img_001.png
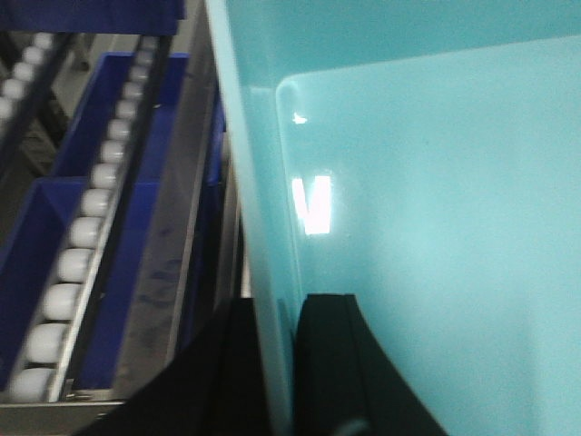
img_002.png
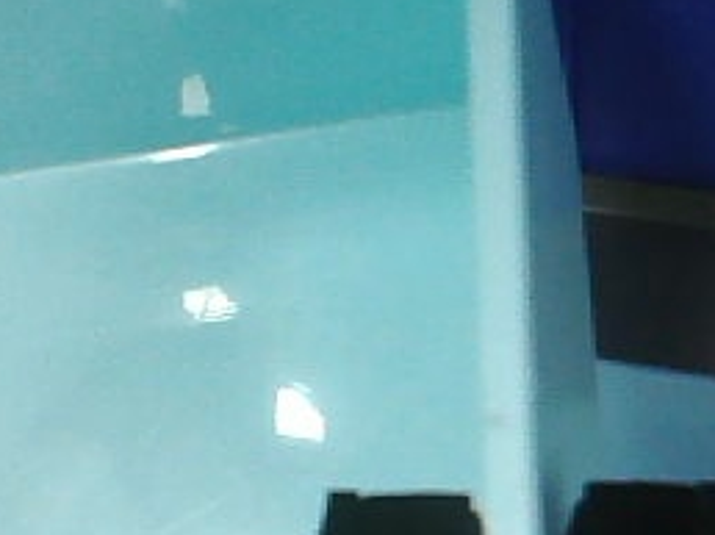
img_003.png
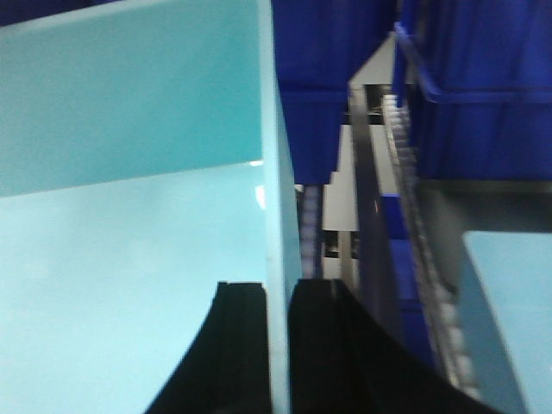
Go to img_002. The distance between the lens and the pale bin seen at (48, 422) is 9.6 in.
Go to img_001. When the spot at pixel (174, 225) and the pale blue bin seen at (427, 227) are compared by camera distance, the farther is the spot at pixel (174, 225).
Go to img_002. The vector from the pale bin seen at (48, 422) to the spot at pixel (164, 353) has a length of 0.9 in.
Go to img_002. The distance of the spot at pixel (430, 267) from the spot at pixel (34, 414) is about 2.8 in.
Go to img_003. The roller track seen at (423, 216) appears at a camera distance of 25.9 in.
